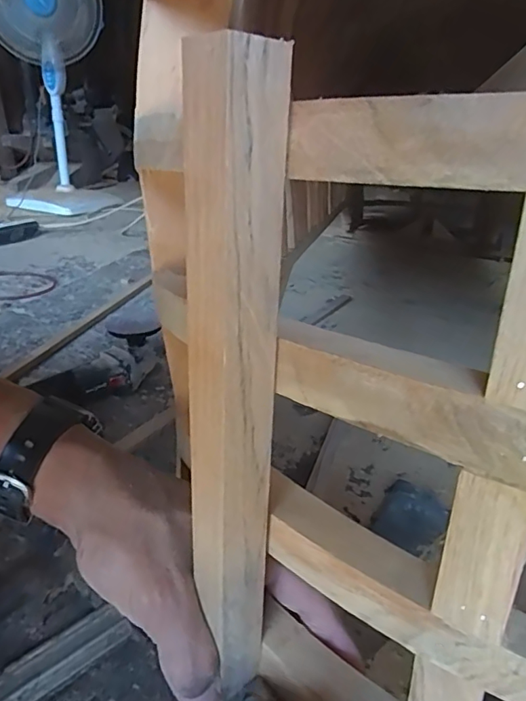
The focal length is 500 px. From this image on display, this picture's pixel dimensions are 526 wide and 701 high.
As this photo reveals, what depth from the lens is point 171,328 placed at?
0.24 meters

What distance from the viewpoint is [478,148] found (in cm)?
12.4

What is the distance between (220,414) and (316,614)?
0.438 ft

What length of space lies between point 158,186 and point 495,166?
17.4 centimetres

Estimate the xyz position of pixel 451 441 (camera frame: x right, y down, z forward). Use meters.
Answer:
(0.055, 0.027, 0.147)

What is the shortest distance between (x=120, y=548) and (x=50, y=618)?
0.33 meters

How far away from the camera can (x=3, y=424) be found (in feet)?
0.81

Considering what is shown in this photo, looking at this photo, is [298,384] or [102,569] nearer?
[298,384]

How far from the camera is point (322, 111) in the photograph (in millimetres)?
145

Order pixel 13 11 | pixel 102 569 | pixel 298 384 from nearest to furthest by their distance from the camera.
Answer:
pixel 298 384
pixel 102 569
pixel 13 11

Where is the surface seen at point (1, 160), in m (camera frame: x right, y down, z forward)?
(-1.256, -0.913, 2.444)

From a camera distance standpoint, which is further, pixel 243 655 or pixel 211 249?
pixel 243 655

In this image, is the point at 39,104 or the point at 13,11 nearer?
the point at 13,11

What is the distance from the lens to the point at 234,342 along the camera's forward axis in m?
0.17

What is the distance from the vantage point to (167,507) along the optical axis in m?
0.24

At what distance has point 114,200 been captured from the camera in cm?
229.3

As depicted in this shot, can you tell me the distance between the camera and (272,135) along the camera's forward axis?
14.8 cm

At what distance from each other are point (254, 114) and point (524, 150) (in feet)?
0.23

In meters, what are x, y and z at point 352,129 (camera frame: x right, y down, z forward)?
(0.025, -0.062, 0.140)

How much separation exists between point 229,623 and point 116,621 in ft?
0.94

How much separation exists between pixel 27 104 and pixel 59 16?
1.861 ft

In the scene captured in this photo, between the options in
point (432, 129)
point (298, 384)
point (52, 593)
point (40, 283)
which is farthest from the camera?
point (40, 283)

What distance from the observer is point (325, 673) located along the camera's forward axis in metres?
0.23
